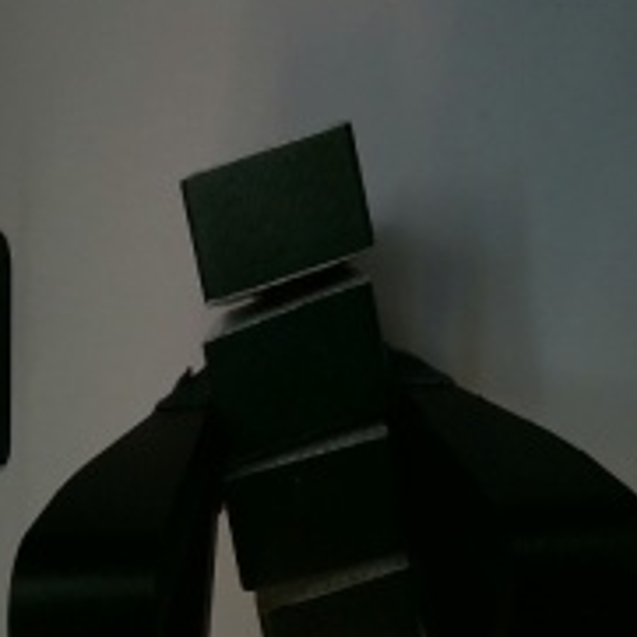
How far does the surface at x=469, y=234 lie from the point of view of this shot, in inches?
~6.3 inches.
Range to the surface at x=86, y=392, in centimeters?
~21.4 centimeters.
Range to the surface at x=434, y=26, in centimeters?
~16.3 centimeters.
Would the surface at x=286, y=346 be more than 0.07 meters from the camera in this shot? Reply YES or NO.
YES.
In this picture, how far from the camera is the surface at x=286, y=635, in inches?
~4.4 inches.
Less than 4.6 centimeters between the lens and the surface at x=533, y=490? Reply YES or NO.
NO.
